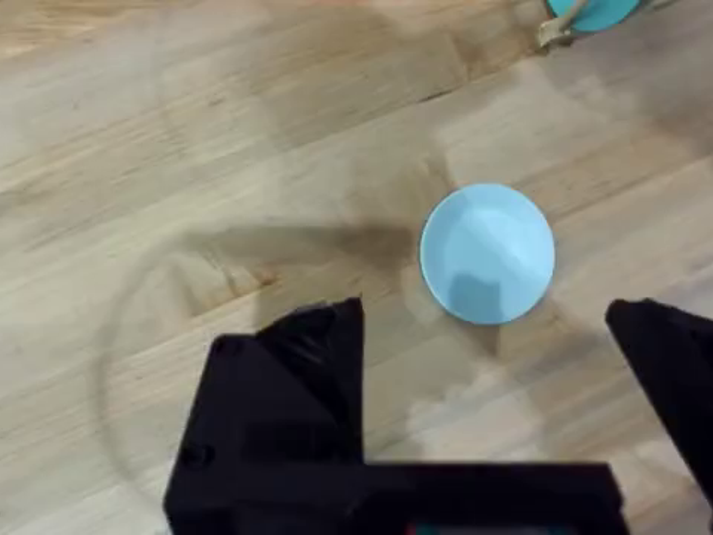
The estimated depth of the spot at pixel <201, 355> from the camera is 0.412 m.
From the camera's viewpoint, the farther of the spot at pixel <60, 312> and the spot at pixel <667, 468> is the spot at pixel <667, 468>.
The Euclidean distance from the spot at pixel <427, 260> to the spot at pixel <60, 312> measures 0.278 m.
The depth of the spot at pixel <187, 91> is 0.420 m.
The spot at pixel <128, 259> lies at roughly 0.408 m from the camera.
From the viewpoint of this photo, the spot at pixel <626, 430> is 0.457 m away.
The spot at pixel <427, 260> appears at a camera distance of 0.432 m.
